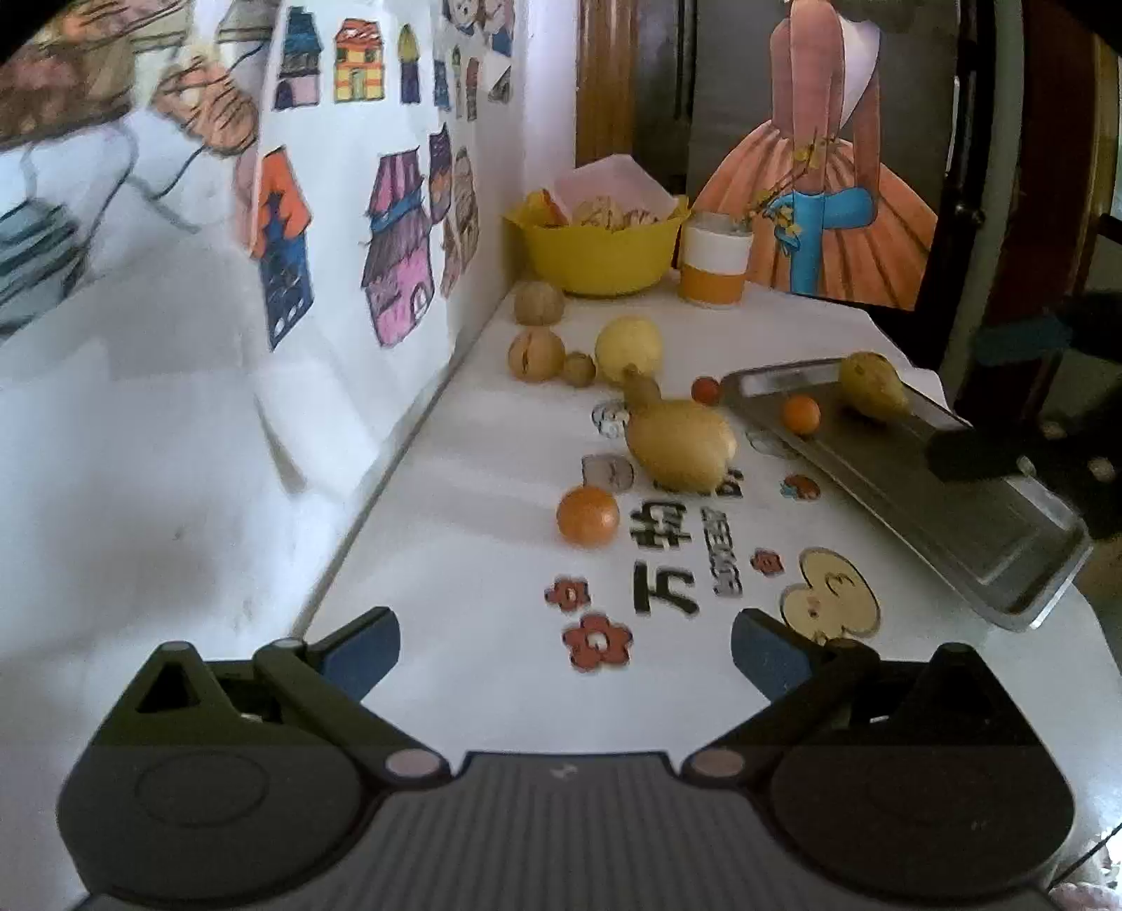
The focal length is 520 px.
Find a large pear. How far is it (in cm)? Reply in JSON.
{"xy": [676, 439], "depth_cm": 27.7}
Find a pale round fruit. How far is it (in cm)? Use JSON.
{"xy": [629, 349], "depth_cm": 37.5}
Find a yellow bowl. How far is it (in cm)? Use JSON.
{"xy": [595, 246], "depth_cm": 49.3}
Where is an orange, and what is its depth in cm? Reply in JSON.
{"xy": [587, 517], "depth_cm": 25.8}
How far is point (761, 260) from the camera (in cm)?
88.9
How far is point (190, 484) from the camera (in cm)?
14.3
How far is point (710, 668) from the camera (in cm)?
21.1
